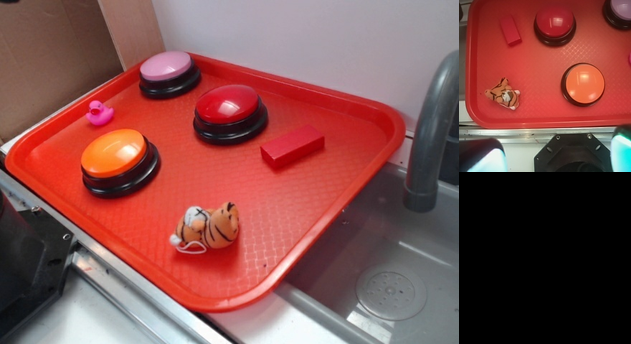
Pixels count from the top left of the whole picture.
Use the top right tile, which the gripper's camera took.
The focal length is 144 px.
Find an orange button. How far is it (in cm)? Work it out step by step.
Position in the image: (583, 83)
Edges: (561, 84), (604, 84)
Apparent size = 604 − 561 = 43 px
Physical size ≈ 7.8 cm
Depth = focal length × physical size ÷ apparent size = 144 × 7.8 ÷ 43 = 26.1 cm
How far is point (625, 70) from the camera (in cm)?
28.7
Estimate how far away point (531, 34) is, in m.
0.289
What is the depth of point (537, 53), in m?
0.287
